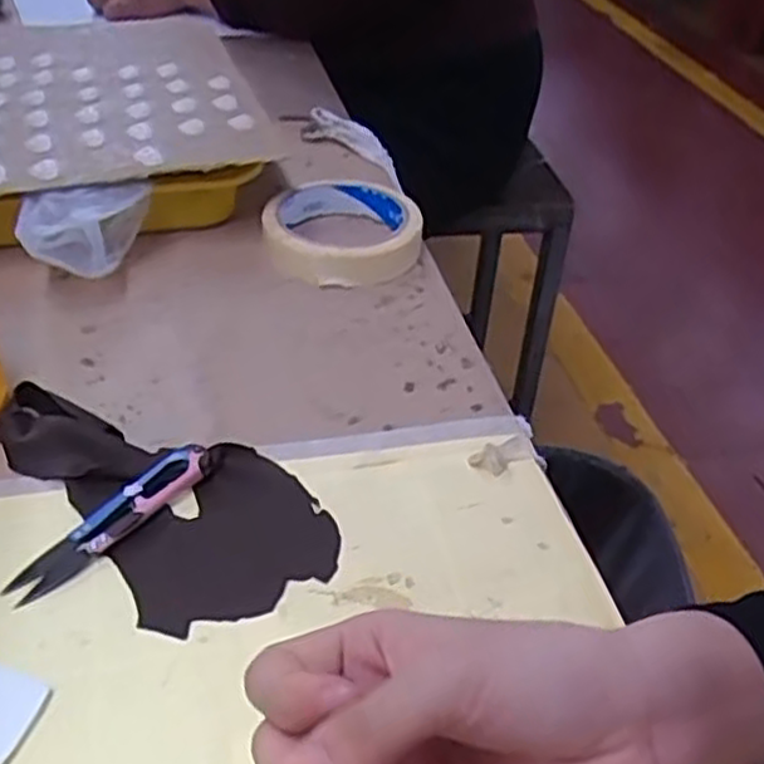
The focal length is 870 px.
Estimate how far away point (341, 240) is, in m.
0.534
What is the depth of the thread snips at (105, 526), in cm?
36.5
